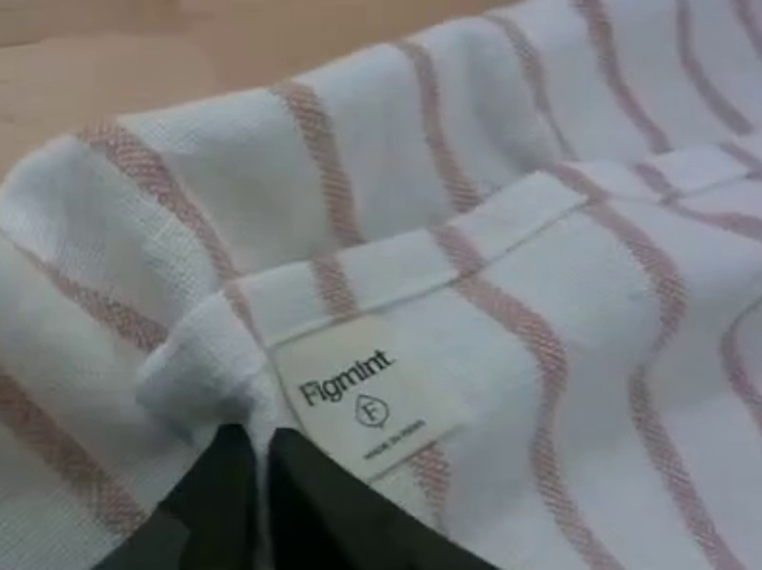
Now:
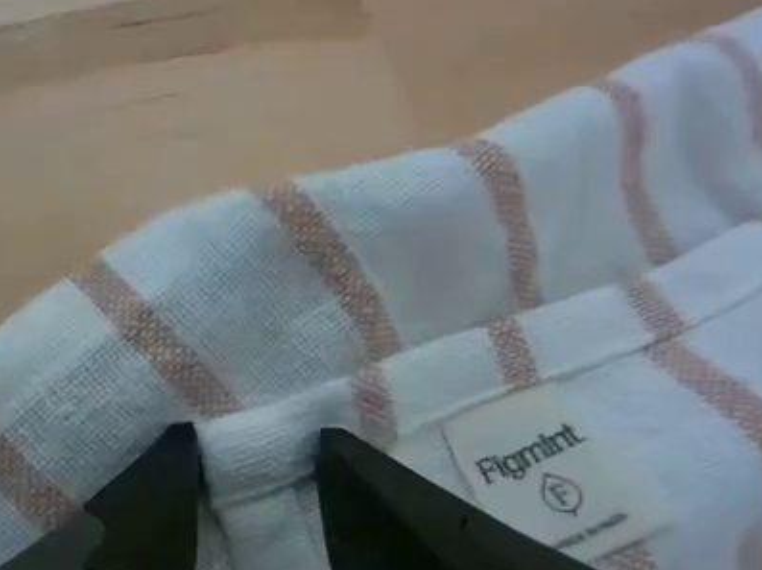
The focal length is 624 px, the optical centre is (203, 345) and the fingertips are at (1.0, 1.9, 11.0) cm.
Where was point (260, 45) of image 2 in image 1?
[80, 36]
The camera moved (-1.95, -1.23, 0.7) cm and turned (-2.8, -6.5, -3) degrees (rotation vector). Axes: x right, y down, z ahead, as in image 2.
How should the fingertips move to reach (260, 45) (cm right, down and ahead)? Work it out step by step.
In image 1: (80, 36)
Lens distortion: small
With the camera's turn undone = (80, 36) rotated by (2.8, 6.5, 3) degrees = (167, -2)
Shift in x = 167 - 260 = -93 px
Pixels from centre = 167 - 203 = -36 px
Depth = (focal length × move right - pixels from centre × move ahead) / shift = (624 × (-1.95) - (-36) × 0.7) / (-93) = (-1216.8 - (-25.2)) / (-93) = -1191.6 / (-93) = 12.8 cm
Right of the camera = (x - centre x) × depth / focal length = (260 - 203) × 12.8 / 624 = 1.2 cm
Down from the camera = (y - centre y) × depth / focal length = (45 - 345) × 12.8 / 624 = -6.2 cm
From the fingertips = (right, down, depth) - fingertips = (1.2, -6.2, 12.8) - (1.0, 1.9, 11.0) = (0.2, -8.1, 1.8) cm
Between the fingers? no
